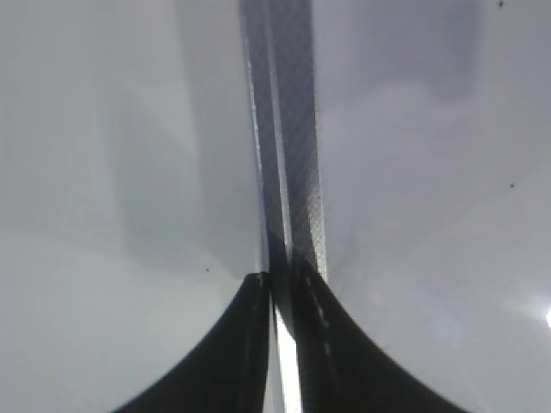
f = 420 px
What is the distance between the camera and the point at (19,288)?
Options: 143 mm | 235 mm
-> 143 mm
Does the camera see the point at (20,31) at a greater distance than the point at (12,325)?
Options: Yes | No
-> No
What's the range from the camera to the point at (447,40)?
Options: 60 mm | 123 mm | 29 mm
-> 123 mm
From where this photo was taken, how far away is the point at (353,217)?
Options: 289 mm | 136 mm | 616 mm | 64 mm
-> 136 mm
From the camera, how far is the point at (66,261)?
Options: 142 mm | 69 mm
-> 142 mm
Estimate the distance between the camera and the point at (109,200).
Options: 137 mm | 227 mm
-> 137 mm
